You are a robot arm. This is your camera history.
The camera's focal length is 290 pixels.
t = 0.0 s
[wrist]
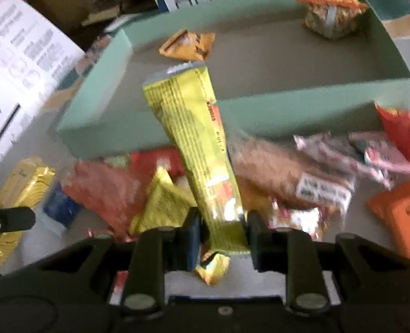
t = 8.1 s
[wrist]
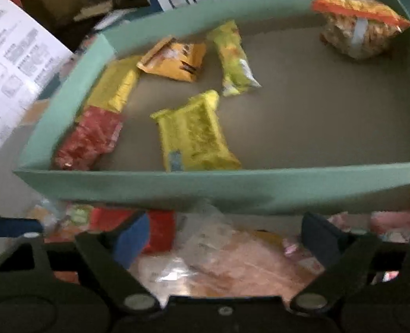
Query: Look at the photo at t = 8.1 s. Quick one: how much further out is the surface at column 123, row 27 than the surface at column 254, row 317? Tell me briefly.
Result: Around 0.310 meters, I think.
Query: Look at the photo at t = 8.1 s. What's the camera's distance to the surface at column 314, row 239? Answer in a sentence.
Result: I'd estimate 0.111 meters.
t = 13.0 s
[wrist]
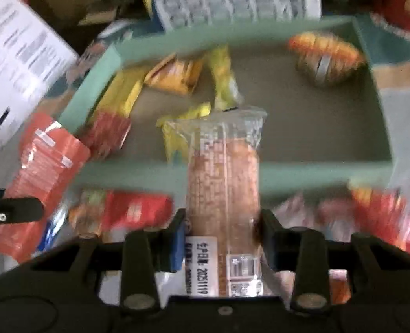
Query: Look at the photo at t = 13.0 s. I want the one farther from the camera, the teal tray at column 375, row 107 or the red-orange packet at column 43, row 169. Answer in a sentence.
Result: I think the teal tray.
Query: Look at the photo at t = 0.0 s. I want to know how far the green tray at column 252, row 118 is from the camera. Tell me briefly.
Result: About 0.255 meters.
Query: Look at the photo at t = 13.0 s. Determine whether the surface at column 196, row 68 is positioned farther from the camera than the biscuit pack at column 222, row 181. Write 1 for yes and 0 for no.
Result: 1
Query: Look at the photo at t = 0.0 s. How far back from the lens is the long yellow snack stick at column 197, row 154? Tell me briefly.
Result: Roughly 0.114 meters.
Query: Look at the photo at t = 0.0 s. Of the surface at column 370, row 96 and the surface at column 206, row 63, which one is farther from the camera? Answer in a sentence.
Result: The surface at column 206, row 63, it's more distant.
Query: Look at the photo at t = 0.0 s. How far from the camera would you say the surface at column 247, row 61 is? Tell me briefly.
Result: 0.358 meters or so.
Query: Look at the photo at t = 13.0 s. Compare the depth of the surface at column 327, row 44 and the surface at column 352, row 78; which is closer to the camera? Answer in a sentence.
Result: It's the surface at column 327, row 44.
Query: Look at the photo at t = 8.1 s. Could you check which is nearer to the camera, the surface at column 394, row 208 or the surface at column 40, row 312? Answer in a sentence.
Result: The surface at column 40, row 312 is closest.
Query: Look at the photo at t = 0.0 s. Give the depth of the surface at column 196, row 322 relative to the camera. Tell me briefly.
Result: Close to 0.053 meters.
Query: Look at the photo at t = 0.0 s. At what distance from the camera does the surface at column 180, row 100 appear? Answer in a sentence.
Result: Its depth is about 0.104 meters.
